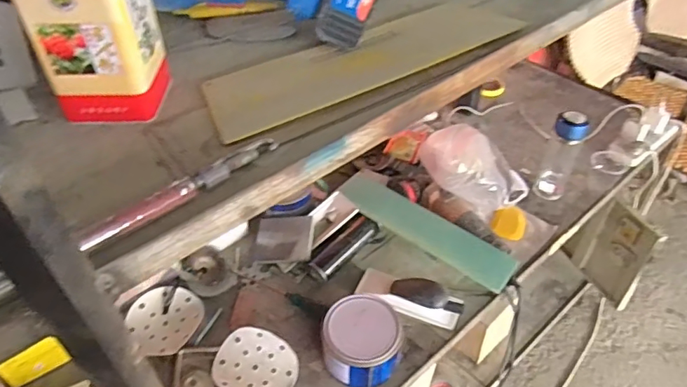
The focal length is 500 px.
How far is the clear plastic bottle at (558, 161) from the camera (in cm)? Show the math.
Edges: (578, 111), (547, 200)
Real size: about 20.7 cm
Size in the image = sqrt((578 - 547)^2 + (200 - 111)^2) = 94 px
Distance from the camera = focal length * real size / size in the image = 500 * 20.7 / 94 = 110.1 cm
